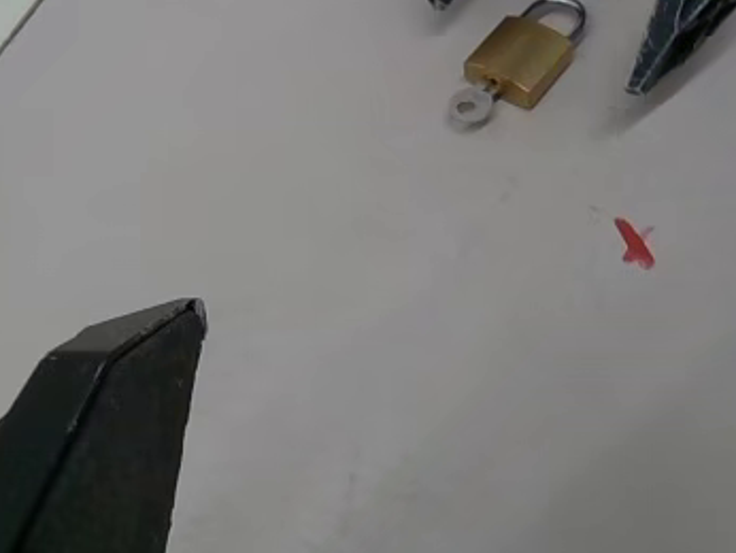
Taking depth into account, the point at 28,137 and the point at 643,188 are 18 centimeters apart.
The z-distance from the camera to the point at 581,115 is 23 centimeters.
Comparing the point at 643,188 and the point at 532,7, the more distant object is the point at 532,7.
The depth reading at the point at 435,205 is 22 centimeters.
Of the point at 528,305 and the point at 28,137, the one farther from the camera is the point at 28,137.
